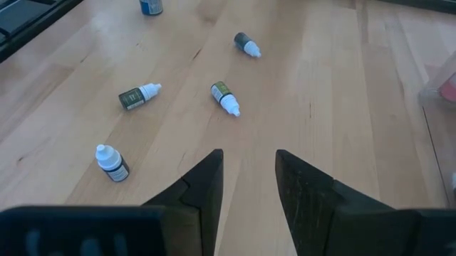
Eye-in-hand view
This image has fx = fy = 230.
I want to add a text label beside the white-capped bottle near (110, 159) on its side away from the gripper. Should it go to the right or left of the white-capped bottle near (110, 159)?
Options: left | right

left

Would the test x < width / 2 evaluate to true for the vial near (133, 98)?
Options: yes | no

yes

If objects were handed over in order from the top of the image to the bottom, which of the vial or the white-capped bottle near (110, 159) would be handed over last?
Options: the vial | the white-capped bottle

the white-capped bottle

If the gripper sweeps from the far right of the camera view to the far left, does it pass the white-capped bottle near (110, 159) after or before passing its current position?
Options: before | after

after

